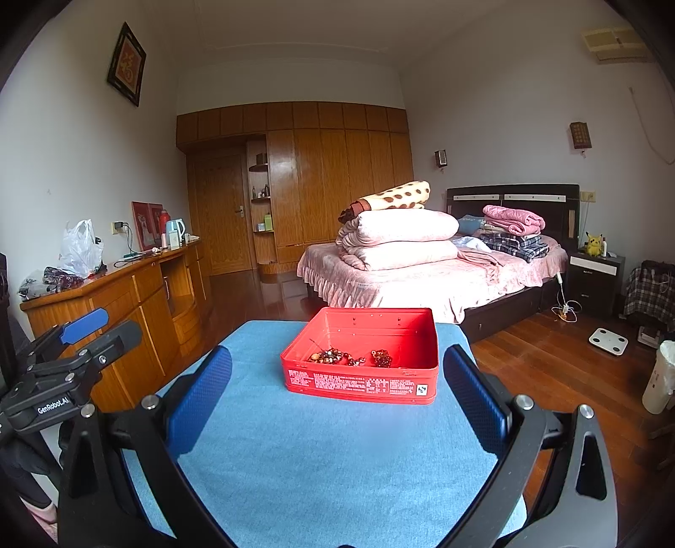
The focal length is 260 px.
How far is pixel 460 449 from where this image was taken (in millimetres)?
247

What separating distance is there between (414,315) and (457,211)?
308.9 cm

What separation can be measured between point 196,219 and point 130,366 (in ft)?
11.387

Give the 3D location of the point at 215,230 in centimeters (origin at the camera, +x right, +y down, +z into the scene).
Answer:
(-197.2, -73.7, 379.8)

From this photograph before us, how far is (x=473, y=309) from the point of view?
128.6cm

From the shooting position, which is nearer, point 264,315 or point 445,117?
point 264,315

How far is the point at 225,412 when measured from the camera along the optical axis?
35.2 centimetres

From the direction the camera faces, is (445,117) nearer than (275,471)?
No

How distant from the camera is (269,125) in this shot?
3188 millimetres

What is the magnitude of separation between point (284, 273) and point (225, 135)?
7.311ft

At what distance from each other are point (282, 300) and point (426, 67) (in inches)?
157.56

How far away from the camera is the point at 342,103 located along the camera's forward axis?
3.394m

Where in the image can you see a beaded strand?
(335,358)

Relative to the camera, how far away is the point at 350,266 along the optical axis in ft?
4.964

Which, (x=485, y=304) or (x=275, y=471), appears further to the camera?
(x=485, y=304)

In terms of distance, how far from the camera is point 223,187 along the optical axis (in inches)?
144.83

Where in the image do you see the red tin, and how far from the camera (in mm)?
(359, 379), 365 mm

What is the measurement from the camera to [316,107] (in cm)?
330.4

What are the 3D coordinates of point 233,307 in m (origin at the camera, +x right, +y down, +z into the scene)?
(-1.053, 0.316, 2.464)
